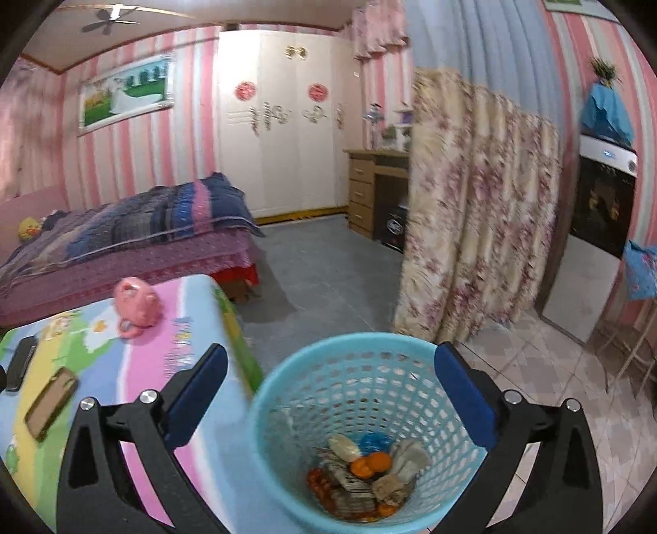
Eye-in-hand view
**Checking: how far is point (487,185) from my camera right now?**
Approximately 23.9 in.

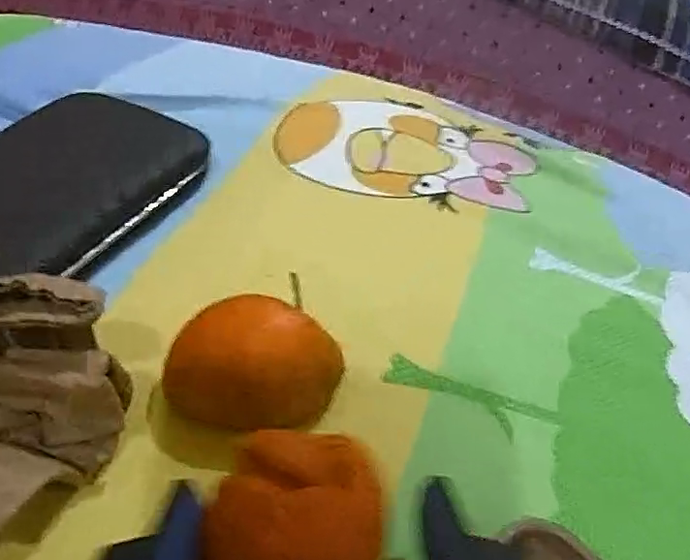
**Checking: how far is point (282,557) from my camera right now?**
Approximately 3.8 in.

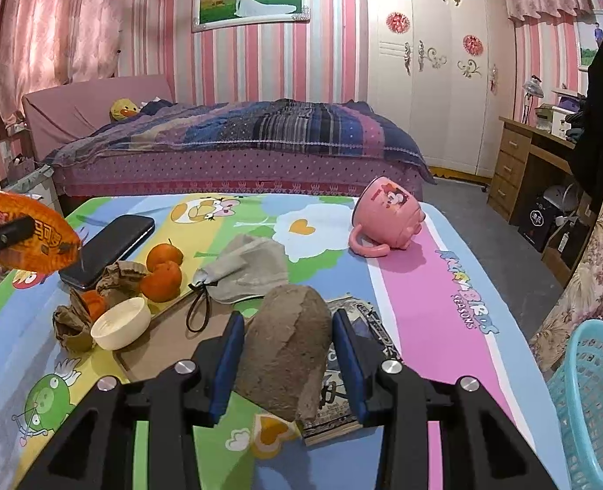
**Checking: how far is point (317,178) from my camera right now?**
Approximately 41.4 in.

